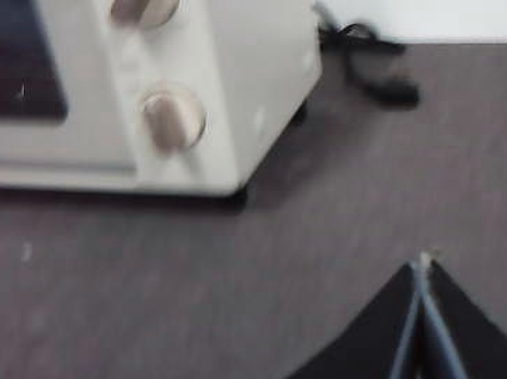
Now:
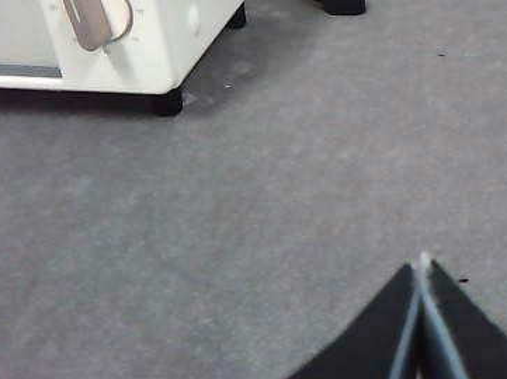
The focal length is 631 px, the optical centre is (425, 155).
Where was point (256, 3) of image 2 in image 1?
[315, 101]
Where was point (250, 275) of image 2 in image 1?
hidden
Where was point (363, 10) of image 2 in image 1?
[416, 104]
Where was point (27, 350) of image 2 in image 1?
out of view
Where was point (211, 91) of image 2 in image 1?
[273, 188]
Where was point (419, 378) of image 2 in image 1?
on the gripper
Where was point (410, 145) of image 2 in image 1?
[463, 241]
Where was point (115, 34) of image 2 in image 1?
[189, 142]
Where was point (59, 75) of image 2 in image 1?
[136, 179]
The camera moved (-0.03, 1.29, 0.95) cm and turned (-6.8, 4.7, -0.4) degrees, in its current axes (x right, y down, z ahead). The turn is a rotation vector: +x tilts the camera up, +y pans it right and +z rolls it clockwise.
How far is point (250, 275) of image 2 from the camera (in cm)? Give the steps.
Same point in image 1: hidden, so can't triangulate
Depth ≈ 29.1 cm
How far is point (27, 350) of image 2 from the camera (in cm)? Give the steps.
Same point in image 1: out of view, so can't triangulate
Depth ≈ 25.3 cm
